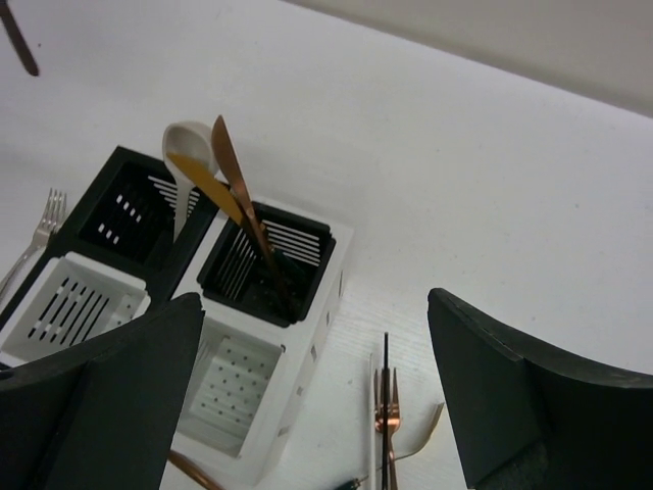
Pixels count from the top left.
Would a rightward swipe starting at the copper fork @ x=393, y=410, as seen by the camera, head toward the silver fork @ x=53, y=216?
no
After a horizontal flip of the picture, would the copper fork @ x=393, y=410 sit further to the left or right than the silver fork @ x=53, y=216?
left
